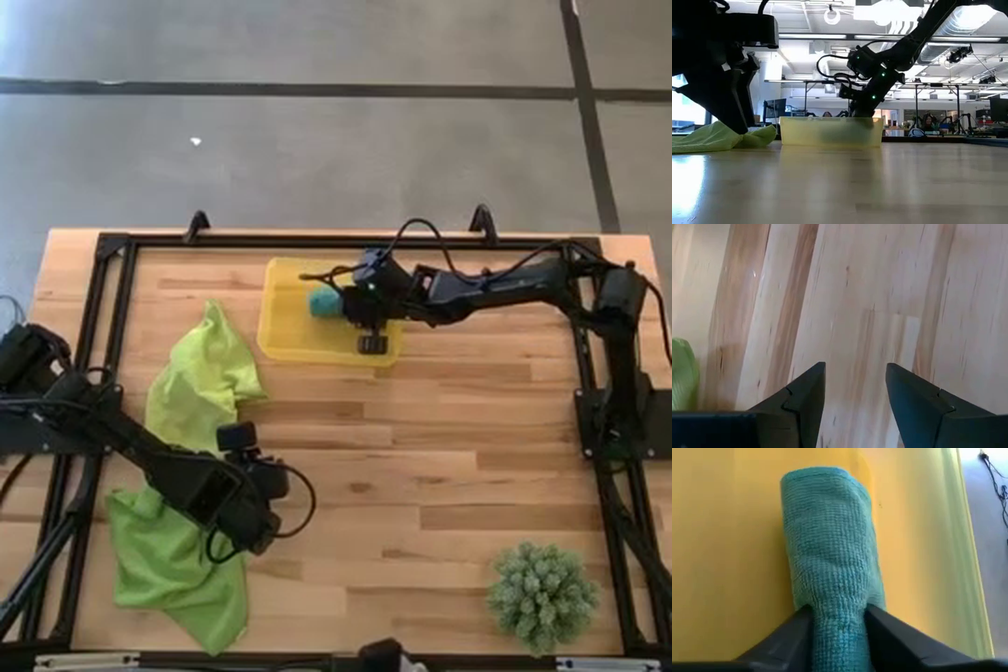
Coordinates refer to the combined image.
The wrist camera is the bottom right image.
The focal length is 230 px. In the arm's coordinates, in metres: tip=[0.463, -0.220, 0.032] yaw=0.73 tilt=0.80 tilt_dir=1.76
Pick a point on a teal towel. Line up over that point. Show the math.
Teal towel: pixel (832, 553)
Where the gripper would land: (838, 614)
Gap right in the image ≈ -0.013 m
Gap up in the image ≈ 0.023 m
Image right, in the arm's axes = (cos(yaw), sin(yaw)) = (cos(0.73), sin(0.73)) = (0.745, 0.667)
Image up, in the arm's axes = (-sin(yaw), cos(yaw)) = (-0.667, 0.745)
Move = gap right · image right + gap up · image up = -0.013 · (0.745, 0.667) + 0.023 · (-0.667, 0.745) = (-0.025, 0.008) m
Goal = tip + move = (0.463, -0.220) + (-0.025, 0.008) = (0.438, -0.212) m
Length of the move = √((-0.025)² + 0.008²) = 0.026 m
Lined up to begin with (within 0.02 m)? 0.026 ≥ 0.02, so no
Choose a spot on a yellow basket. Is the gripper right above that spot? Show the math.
Yellow basket: pixel (689, 553)
Where the gripper would land: (838, 614)
Gap right in the image ≈ -0.068 m
Gap up in the image ≈ 0.030 m
Image right, in the arm's axes = (cos(yaw), sin(yaw)) = (cos(0.73), sin(0.73)) = (0.745, 0.667)
Image up, in the arm's axes = (-sin(yaw), cos(yaw)) = (-0.667, 0.745)
Move = gap right · image right + gap up · image up = -0.068 · (0.745, 0.667) + 0.030 · (-0.667, 0.745) = (-0.071, -0.023) m
Goal = tip + move = (0.463, -0.220) + (-0.071, -0.023) = (0.392, -0.243) m
Length of the move = √((-0.071)² + (-0.023)²) = 0.075 m
Lined up (within 0.02 m)? 0.075 ≥ 0.02, so no
